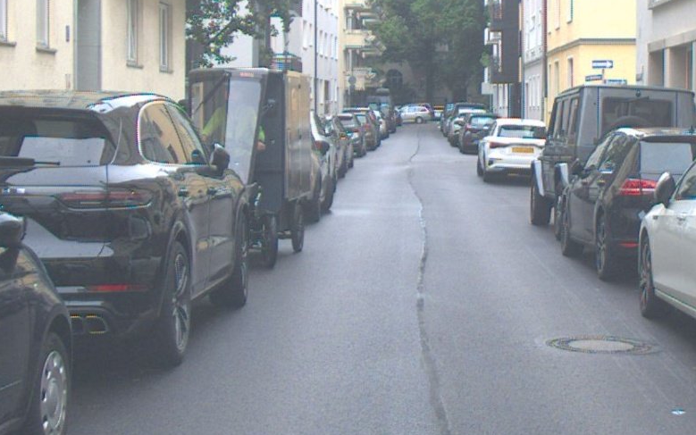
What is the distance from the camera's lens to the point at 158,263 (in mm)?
8494

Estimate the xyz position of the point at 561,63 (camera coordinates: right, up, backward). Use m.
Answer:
(8.57, 5.87, -57.30)

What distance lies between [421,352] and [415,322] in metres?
1.38

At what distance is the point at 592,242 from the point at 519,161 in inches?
708

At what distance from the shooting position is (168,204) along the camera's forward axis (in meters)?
8.68

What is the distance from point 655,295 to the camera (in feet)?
37.2

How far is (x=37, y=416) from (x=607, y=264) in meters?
8.25

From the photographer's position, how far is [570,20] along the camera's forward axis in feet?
181

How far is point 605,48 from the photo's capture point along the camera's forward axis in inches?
2019

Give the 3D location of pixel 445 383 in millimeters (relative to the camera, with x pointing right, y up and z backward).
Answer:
(556, -895, -8247)

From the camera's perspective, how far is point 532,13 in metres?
72.0

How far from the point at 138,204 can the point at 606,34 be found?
4451 centimetres

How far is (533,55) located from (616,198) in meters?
59.2

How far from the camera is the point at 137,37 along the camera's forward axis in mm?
31223

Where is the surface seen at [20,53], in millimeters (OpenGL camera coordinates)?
(-4751, 2297, -21267)

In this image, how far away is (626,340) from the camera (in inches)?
390

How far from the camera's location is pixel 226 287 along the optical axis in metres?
11.7

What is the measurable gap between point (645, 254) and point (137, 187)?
5019 millimetres
